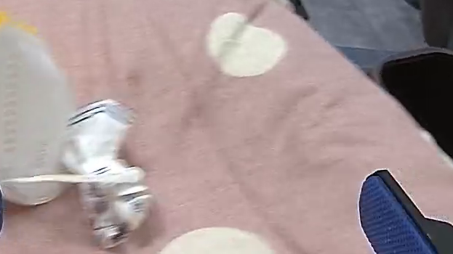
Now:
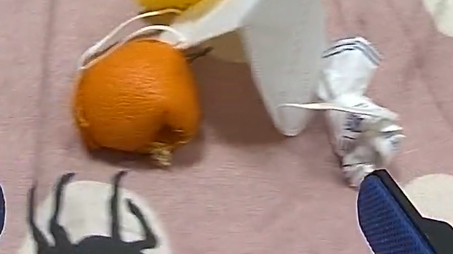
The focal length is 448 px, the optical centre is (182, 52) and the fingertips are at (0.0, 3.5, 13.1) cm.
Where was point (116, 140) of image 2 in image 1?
out of view
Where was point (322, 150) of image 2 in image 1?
[77, 214]
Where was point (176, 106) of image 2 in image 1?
out of view
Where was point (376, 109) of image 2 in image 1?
[120, 172]
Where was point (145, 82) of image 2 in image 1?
out of view
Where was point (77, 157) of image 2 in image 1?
out of view
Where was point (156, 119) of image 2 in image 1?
out of view
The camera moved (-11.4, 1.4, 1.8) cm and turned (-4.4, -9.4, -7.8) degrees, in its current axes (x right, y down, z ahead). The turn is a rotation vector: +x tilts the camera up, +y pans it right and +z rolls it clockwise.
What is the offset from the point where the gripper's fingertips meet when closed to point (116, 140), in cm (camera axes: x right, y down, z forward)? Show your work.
In image 1: out of view, so can't triangulate
Estimated depth ~ 19.6 cm
Right of the camera = (x - centre x) * depth / focal length = (116 - 182) * 19.6 / 448 = -2.9 cm
Down from the camera = (y - centre y) * depth / focal length = (140 - 52) * 19.6 / 448 = 3.9 cm
From the fingertips = (right, down, depth) - fingertips = (-2.9, 3.9, 19.6) - (0.0, 3.5, 13.1) = (-2.9, 0.4, 6.5) cm
Between the fingers? no
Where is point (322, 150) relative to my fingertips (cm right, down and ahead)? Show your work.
In image 1: (77, 214)
Lens distortion: too large to triangulate
Estimated depth ~ 24.7 cm
Right of the camera ~ 8.1 cm
Down from the camera ~ 5.7 cm
From the fingertips = (right, down, depth) - fingertips = (8.1, 5.7, 24.7) - (0.0, 3.5, 13.1) = (8.1, 2.2, 11.6) cm
Between the fingers? no
